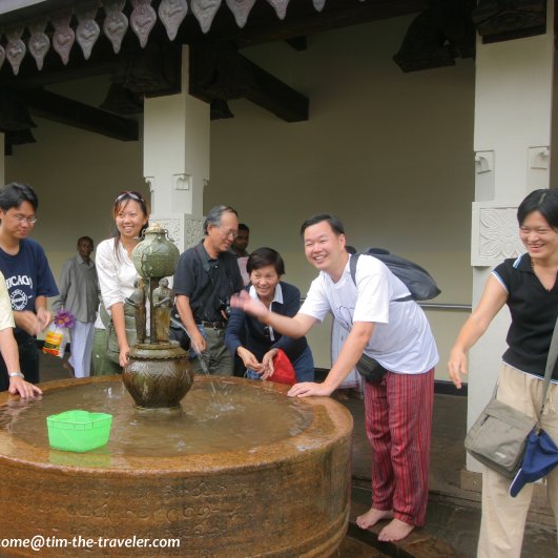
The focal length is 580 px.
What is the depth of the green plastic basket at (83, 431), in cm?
195.5
